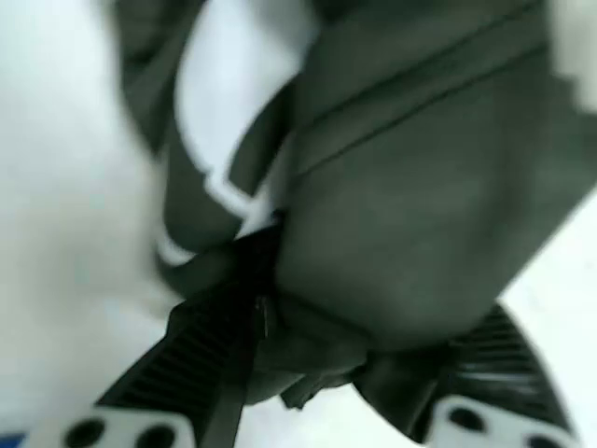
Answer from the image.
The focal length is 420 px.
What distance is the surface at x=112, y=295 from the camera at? 14.5cm
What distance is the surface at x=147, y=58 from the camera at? 11.5cm
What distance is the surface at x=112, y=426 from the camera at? 7.1cm
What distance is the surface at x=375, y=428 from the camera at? 16.6cm
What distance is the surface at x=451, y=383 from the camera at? 8.2cm
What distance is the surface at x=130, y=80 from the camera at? 11.8cm
